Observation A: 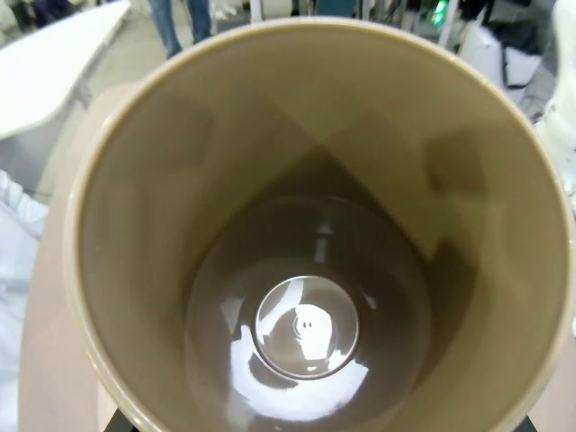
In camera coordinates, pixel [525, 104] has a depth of 1797 mm.
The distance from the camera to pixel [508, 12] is 1906 mm.
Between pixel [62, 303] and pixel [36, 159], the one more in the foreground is pixel [62, 303].
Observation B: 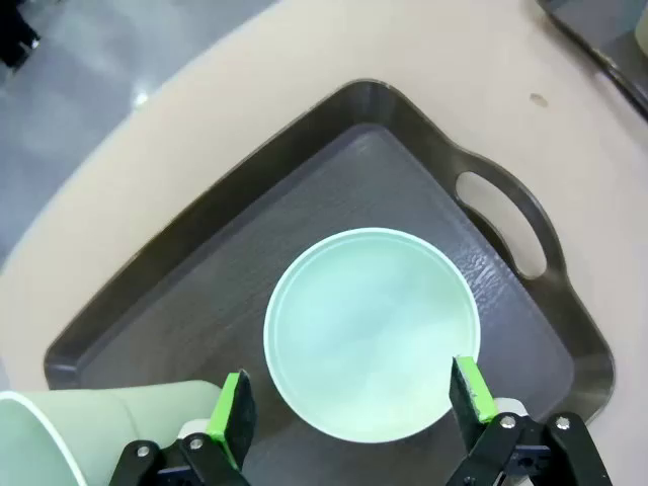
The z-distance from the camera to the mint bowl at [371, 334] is 218 mm.
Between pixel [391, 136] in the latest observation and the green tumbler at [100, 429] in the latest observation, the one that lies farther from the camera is pixel [391, 136] in the latest observation.
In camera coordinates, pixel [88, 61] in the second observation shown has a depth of 1644 mm.
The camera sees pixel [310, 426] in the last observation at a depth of 233 mm.
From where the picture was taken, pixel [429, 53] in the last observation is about 269 mm away.
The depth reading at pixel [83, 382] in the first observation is 231 mm.
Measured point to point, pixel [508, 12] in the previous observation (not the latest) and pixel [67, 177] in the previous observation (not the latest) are 3191 mm apart.
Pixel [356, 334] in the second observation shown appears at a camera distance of 220 mm.
